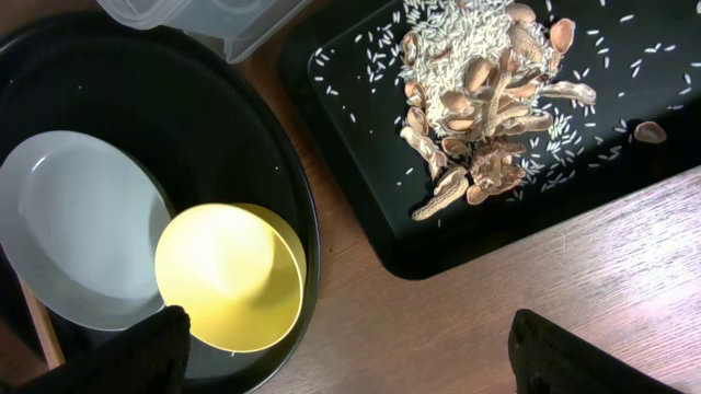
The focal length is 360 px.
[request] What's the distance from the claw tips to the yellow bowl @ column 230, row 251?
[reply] 23.4 centimetres
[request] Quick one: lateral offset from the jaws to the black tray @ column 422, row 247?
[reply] right 5.7 centimetres
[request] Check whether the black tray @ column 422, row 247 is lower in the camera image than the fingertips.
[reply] no
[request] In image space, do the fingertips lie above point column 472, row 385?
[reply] yes
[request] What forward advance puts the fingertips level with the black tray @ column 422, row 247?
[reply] 16.3 centimetres
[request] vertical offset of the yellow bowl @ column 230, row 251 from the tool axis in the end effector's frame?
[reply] down 9.8 centimetres
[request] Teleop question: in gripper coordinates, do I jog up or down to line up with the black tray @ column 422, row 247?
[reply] down
